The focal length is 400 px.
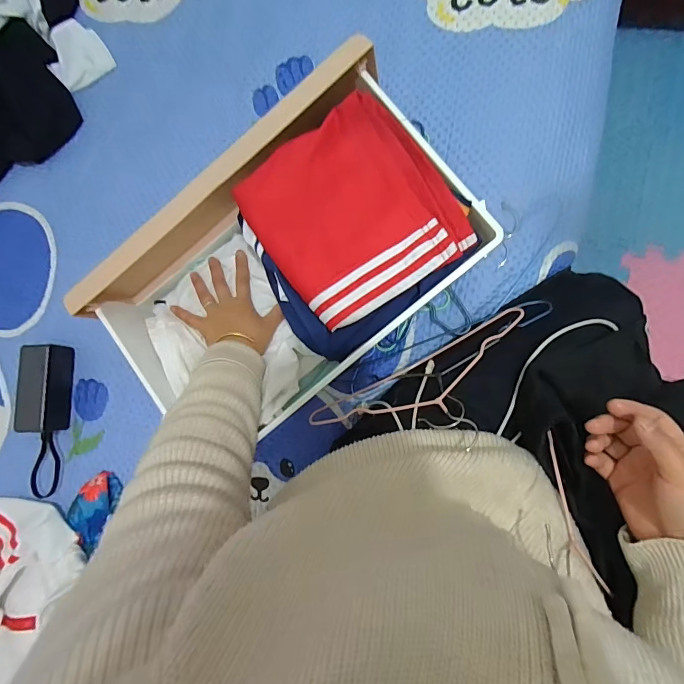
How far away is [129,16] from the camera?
64.4cm

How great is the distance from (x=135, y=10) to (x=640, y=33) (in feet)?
3.61

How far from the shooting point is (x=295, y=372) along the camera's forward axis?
51.4 cm

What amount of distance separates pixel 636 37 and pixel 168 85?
1.06m

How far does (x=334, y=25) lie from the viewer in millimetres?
595

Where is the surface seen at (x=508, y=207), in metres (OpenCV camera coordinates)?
(0.225, -0.181, 0.539)

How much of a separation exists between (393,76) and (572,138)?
26.6 cm

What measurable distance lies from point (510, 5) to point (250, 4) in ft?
1.24

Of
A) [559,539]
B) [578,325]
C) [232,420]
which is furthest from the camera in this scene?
[578,325]

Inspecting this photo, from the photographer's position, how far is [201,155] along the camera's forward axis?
0.63 meters

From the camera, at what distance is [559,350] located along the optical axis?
0.43 meters

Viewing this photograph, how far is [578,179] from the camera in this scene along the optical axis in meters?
0.56

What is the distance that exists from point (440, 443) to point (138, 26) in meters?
0.78

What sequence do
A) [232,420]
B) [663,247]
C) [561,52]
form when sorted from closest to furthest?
[232,420] → [561,52] → [663,247]

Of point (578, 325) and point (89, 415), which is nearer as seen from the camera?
point (578, 325)

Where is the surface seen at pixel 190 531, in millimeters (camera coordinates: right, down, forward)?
(-96, 120, 253)

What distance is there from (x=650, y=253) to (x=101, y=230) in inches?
45.32

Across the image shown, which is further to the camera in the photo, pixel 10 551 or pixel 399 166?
pixel 10 551

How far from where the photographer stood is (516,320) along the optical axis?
476 millimetres

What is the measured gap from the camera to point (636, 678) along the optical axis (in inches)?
7.24

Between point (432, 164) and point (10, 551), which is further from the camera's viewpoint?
point (10, 551)

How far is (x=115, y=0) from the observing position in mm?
646

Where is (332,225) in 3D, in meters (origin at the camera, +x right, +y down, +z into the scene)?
(-0.011, -0.133, 0.456)
